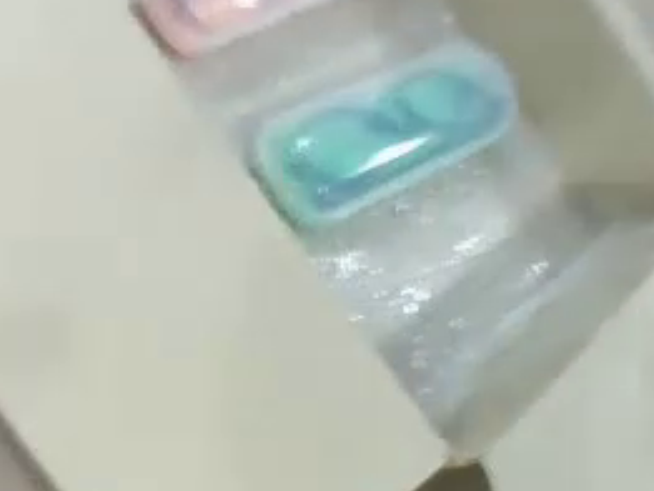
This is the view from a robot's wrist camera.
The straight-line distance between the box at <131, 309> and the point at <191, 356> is 3 centimeters.
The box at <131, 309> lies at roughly 33 centimeters from the camera.
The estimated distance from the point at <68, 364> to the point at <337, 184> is 19 centimeters.
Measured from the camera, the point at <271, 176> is 46 centimeters away.
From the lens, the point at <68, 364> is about 32 centimeters away.
